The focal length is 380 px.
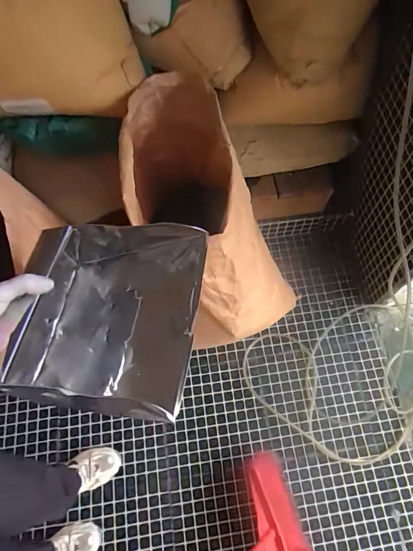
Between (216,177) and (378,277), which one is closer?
(216,177)

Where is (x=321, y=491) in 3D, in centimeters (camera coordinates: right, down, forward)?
(32.4, 59.8, 103.9)

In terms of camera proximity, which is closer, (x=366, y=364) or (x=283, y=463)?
(x=283, y=463)

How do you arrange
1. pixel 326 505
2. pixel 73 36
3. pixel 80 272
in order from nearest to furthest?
pixel 80 272
pixel 73 36
pixel 326 505

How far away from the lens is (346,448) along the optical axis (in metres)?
1.07

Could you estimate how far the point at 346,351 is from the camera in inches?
46.63

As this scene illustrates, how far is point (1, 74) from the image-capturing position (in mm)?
847

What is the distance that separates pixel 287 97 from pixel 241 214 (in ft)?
1.58

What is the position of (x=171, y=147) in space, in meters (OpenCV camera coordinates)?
(-0.077, -0.303, 0.917)

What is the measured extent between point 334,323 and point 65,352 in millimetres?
919

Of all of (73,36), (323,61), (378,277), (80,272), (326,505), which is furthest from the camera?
(378,277)

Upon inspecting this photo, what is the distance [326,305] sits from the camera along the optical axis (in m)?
1.25

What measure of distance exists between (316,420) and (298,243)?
1.917ft

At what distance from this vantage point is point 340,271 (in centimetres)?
127.9

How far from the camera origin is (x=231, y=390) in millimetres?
1155

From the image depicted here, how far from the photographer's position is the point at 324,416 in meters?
1.11

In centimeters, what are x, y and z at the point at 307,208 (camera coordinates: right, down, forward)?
(33.8, -21.7, 122.8)

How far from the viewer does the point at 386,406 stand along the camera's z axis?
1098mm

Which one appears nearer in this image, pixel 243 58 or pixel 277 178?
pixel 243 58

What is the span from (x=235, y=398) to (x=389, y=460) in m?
0.47

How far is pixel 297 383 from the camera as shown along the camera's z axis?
1.15m

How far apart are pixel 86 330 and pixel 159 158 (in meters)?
0.55

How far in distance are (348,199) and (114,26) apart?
2.703 ft
